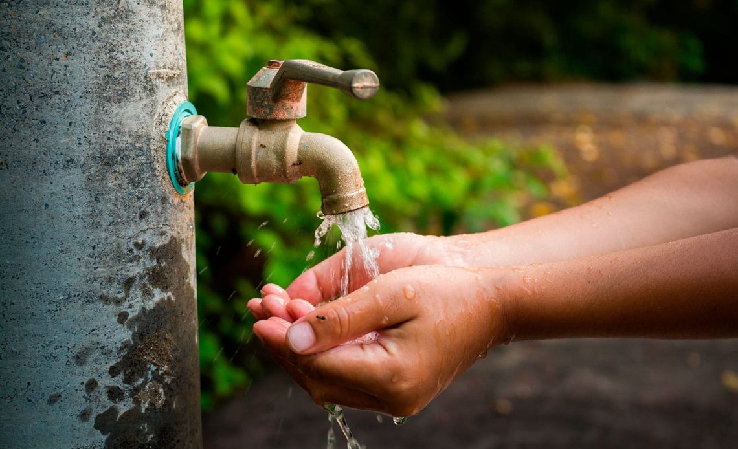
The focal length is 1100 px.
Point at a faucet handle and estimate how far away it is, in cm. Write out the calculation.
Pixel: (292, 83)
Edge pixels: (248, 96), (376, 77)
Size in pixels = √((376 - 248)² + (96 - 77)²) = 129 px
Actual size ≈ 6.7 cm
Distance = focal length × actual size / size in pixels = 1100 × 6.7 / 129 = 57.1 cm
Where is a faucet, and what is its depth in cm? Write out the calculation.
Pixel: (277, 137)
Edge pixels: (172, 152), (373, 96)
Size in pixels = √((373 - 172)² + (152 - 96)²) = 209 px
Actual size ≈ 10.9 cm
Distance = focal length × actual size / size in pixels = 1100 × 10.9 / 209 = 57.4 cm
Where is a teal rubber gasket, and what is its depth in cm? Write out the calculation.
Pixel: (173, 145)
Edge pixels: (177, 191), (179, 105)
Size in pixels = √((179 - 177)² + (191 - 105)²) = 86 px
Actual size ≈ 4.4 cm
Distance = focal length × actual size / size in pixels = 1100 × 4.4 / 86 = 56.3 cm
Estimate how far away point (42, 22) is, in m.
0.513
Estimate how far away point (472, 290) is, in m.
0.591
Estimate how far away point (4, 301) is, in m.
0.529
